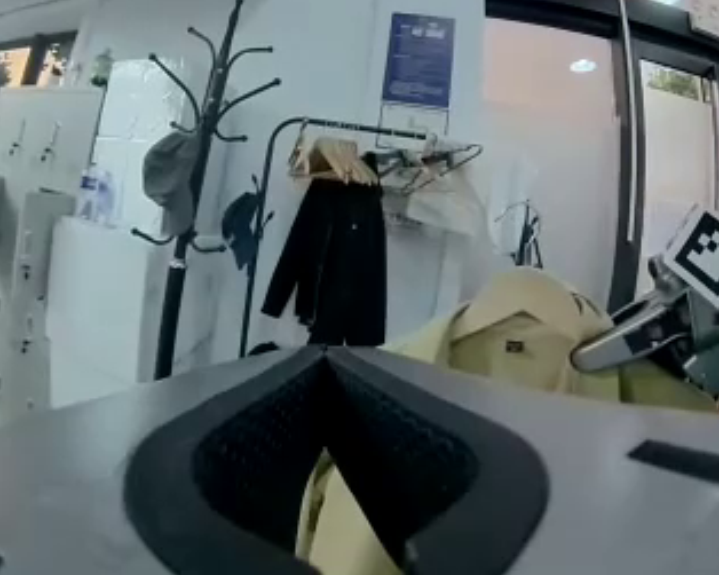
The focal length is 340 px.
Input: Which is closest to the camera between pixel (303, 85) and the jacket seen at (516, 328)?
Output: Should be the jacket seen at (516, 328).
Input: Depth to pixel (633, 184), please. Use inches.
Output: 62.7 inches or so.
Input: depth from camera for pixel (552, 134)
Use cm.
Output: 164.1 centimeters from the camera.
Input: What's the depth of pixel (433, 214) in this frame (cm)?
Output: Maybe 133.7 centimeters.
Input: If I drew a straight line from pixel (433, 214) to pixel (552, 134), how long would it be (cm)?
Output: 96.3 centimeters
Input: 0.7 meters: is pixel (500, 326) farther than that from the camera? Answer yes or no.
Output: No
